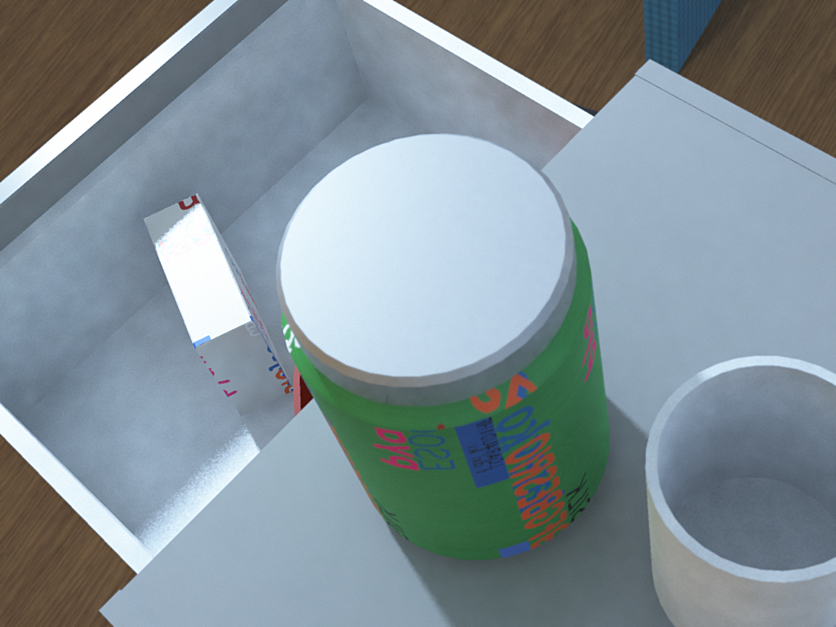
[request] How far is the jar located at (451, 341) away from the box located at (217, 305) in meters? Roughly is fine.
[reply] Approximately 0.26 metres.
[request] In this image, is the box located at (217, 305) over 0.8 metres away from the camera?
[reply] No.
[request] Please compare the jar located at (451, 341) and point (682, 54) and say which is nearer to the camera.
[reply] The jar located at (451, 341).
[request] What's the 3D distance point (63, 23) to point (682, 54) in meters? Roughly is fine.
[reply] Approximately 1.18 metres.
